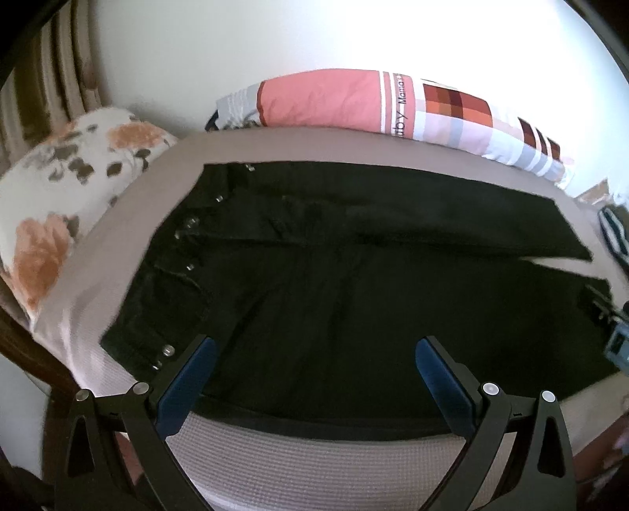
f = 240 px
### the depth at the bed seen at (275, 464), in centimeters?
Somewhere near 13.2cm.

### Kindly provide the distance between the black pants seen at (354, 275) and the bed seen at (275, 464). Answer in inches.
Somewhere around 7.2in.

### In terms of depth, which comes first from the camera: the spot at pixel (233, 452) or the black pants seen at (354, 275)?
The closer one is the spot at pixel (233, 452).

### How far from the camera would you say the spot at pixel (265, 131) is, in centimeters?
51.1cm, roughly.

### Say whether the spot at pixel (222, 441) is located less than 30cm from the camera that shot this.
yep

